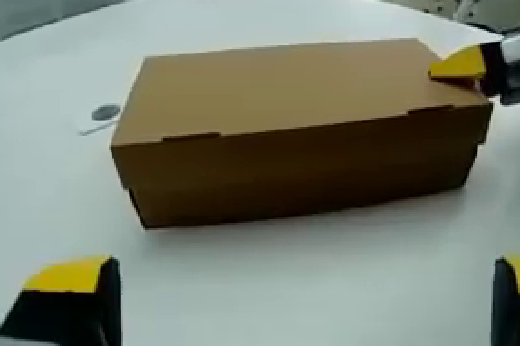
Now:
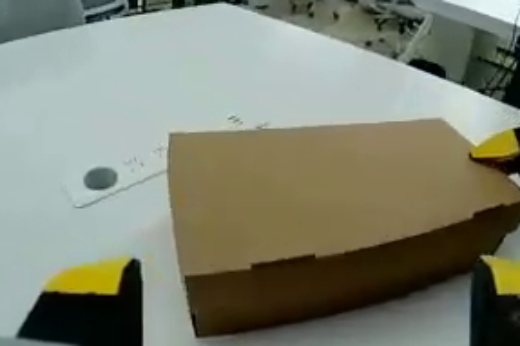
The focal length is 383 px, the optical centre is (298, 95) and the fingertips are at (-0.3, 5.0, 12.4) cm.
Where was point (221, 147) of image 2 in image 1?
[189, 64]
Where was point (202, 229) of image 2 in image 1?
[141, 116]
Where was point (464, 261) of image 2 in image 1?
[432, 177]
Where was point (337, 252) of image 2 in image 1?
[245, 132]
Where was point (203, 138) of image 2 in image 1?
[174, 59]
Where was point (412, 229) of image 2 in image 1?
[335, 120]
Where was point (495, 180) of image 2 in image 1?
[458, 95]
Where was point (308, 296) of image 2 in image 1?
[250, 189]
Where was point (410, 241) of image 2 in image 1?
[334, 132]
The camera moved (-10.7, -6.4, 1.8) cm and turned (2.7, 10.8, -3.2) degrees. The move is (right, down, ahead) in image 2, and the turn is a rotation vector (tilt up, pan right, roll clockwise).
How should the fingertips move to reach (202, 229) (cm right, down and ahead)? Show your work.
Match in image 1: (141, 116)
Lens distortion: significant, but it mostly cancels in the depth
Without the rotation = (141, 116) rotated by (-2.7, -10.8, 3.2) degrees = (46, 125)
Parallax in x = 46 - 202 = -156 px
Pixels from centre = 46 - 298 = -252 px
Depth = (focal length · move right - pixels from centre · move ahead) / parallax = (383 · (-10.7) - (-252) · 1.8) / (-156) = (-4098.1 - (-453.6)) / (-156) = -3644.5 / (-156) = 23.4 cm
Right of the camera ≈ -6.3 cm
Down from the camera ≈ 8.7 cm
Offset = (right, down, depth) - fingertips = (-6.3, 8.7, 23.4) - (-0.3, 5.0, 12.4) = (-6.0, 3.7, 11.0) cm
Between the fingers? no
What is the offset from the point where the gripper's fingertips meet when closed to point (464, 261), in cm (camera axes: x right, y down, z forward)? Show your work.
Match in image 1: (432, 177)
Lens distortion: too large to triangulate
Depth by eye ≈ 30.7 cm
Right of the camera ≈ 15.5 cm
Down from the camera ≈ 15.4 cm
Offset = (right, down, depth) - fingertips = (15.5, 15.4, 30.7) - (-0.3, 5.0, 12.4) = (15.8, 10.4, 18.3) cm
Between the fingers? no
